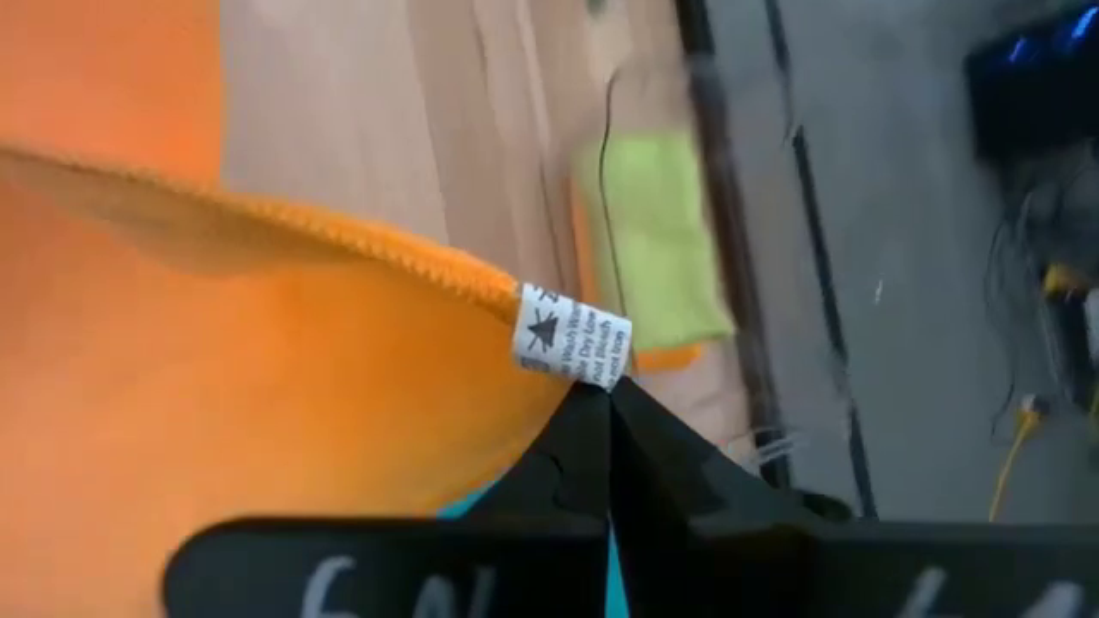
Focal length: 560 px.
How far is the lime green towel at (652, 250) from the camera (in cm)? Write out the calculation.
Physical span: about 14.9 cm
Edge pixels: (628, 135), (673, 346)
Span in pixels = sqrt((673 - 628)^2 + (346 - 135)^2) = 216 px
Depth = focal length * physical span / span in pixels = 560 * 14.9 / 216 = 38.6 cm
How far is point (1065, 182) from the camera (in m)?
2.439
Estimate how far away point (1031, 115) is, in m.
2.334
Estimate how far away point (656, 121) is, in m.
0.471
